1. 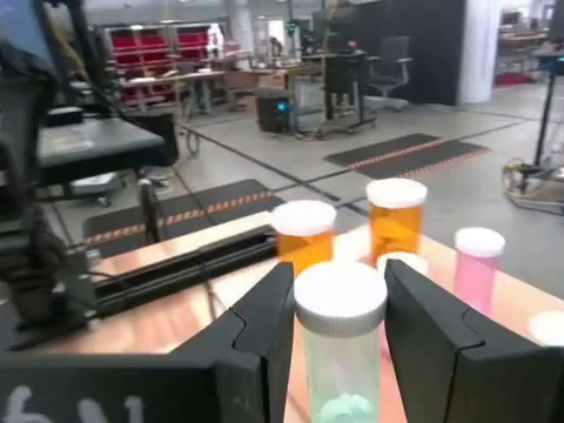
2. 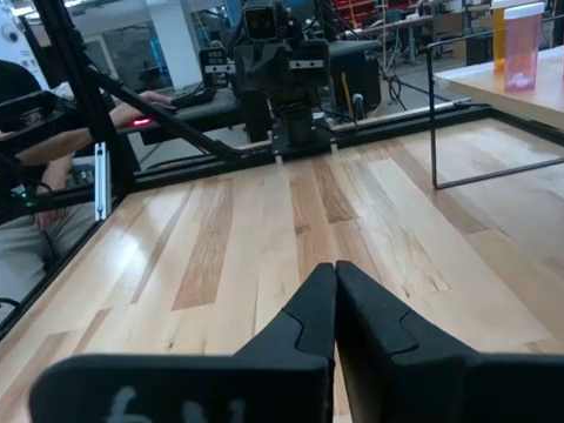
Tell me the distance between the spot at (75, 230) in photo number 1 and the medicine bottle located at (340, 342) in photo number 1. 3.03 m.
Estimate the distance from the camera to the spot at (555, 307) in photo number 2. 0.28 m.
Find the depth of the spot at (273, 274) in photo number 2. 0.40 m.
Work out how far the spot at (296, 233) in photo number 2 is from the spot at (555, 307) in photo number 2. 0.27 m.
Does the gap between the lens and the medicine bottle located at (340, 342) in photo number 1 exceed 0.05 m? Yes.
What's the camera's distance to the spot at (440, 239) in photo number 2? 0.39 m.
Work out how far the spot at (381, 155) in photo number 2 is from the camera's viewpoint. 0.62 m.
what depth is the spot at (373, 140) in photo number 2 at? 0.70 m.
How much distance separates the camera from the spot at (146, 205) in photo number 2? 0.64 m.
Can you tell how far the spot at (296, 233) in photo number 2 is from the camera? 0.46 m.
